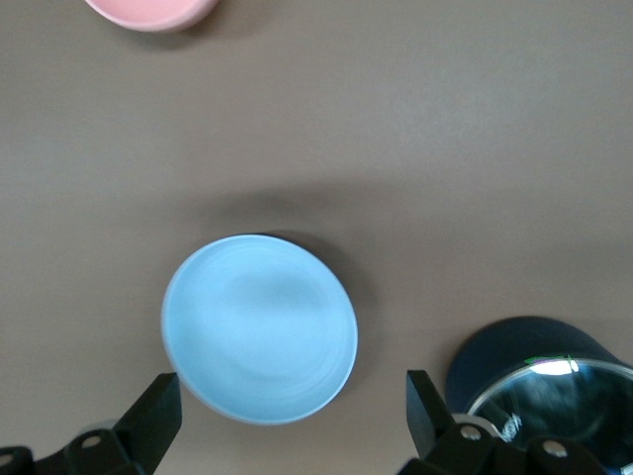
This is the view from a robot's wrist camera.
(1) aim check on the blue plate at (259,330), tolerance 3.5 cm
(yes/no)
Solution: no
